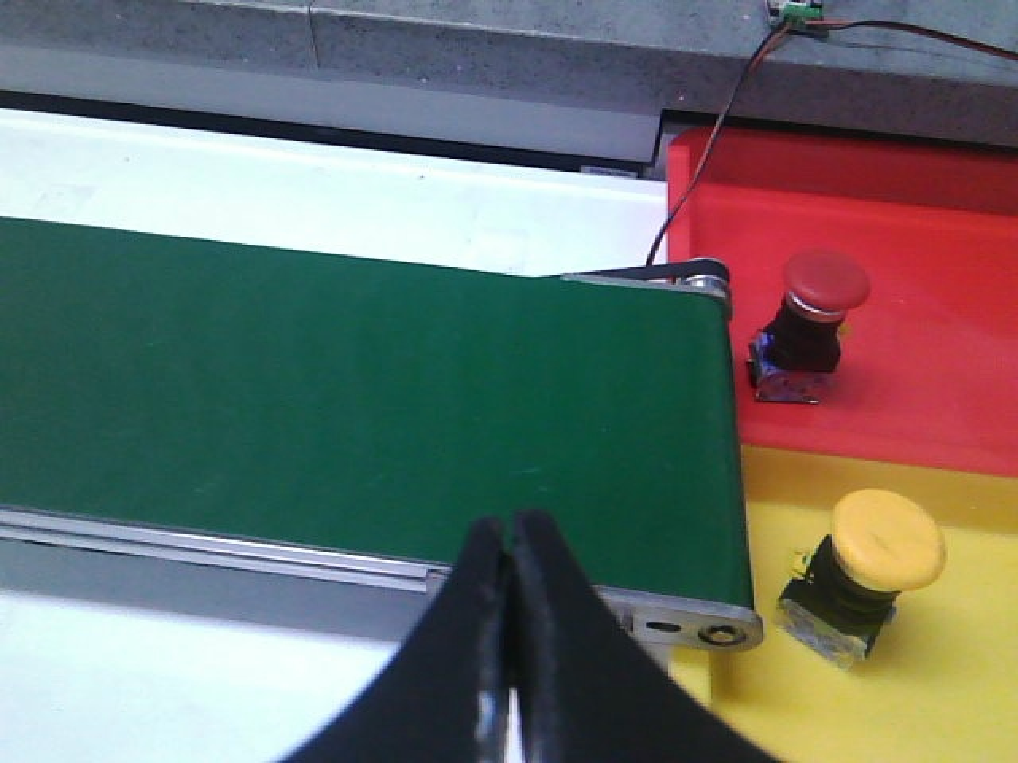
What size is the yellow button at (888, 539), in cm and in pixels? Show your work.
Physical size: about 3.7 cm
Endpoints: (832, 539), (944, 539)
Size in pixels = 944 - 832 = 112 px
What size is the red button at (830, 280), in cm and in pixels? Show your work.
Physical size: about 3.7 cm
Endpoints: (784, 280), (869, 280)
Size in pixels = 869 - 784 = 85 px
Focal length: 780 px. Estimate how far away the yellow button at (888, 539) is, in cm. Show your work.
Distance from the camera = focal length * physical size / size in pixels = 780 * 3.7 / 112 = 25.8 cm
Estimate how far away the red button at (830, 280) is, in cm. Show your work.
Distance from the camera = focal length * physical size / size in pixels = 780 * 3.7 / 85 = 34.0 cm
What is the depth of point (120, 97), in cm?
55.1
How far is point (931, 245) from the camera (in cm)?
49.3
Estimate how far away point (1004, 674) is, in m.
0.32
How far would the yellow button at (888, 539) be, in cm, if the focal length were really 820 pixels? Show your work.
Distance from the camera = focal length * physical size / size in pixels = 820 * 3.7 / 112 = 27.1 cm
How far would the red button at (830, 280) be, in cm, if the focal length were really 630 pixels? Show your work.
Distance from the camera = focal length * physical size / size in pixels = 630 * 3.7 / 85 = 27.4 cm
